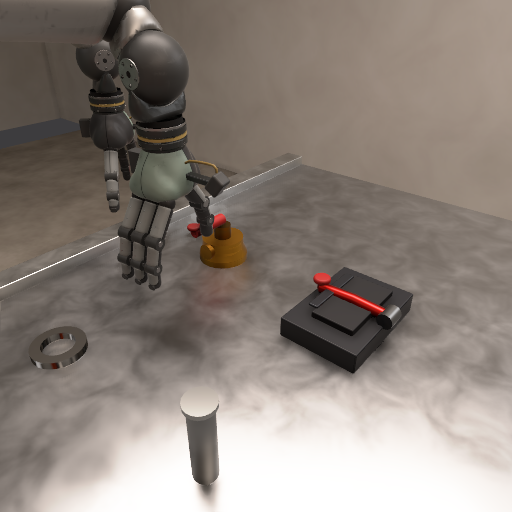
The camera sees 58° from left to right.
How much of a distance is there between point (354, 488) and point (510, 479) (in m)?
0.148

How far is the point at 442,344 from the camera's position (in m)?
0.585

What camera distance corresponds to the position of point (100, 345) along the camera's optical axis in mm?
582

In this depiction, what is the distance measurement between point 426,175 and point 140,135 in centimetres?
228.0

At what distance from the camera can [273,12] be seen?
2.724 metres

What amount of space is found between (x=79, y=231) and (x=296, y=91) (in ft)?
5.123

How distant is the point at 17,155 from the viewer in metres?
3.798

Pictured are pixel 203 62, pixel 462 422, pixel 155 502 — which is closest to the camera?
pixel 155 502

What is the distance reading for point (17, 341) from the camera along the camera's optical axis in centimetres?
58.8

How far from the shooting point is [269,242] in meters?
0.813

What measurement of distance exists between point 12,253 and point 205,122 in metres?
1.700

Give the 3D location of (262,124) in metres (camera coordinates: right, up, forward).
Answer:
(0.044, 0.897, 3.115)

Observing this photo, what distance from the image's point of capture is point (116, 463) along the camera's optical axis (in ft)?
1.444

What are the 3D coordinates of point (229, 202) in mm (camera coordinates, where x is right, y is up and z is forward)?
(-56, 112, 959)

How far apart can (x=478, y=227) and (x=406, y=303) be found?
351mm

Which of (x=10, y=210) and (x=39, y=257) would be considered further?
(x=10, y=210)

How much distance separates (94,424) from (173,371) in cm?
10.4

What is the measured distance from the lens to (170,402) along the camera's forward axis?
50.4cm

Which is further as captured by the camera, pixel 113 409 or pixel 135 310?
pixel 135 310

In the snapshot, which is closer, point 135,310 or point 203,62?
point 135,310

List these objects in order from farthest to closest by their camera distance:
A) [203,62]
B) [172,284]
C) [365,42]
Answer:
[203,62] > [365,42] > [172,284]

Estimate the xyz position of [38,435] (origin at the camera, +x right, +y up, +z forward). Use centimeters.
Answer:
(-22.2, -18.3, 46.7)

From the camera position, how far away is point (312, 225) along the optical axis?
87.0cm
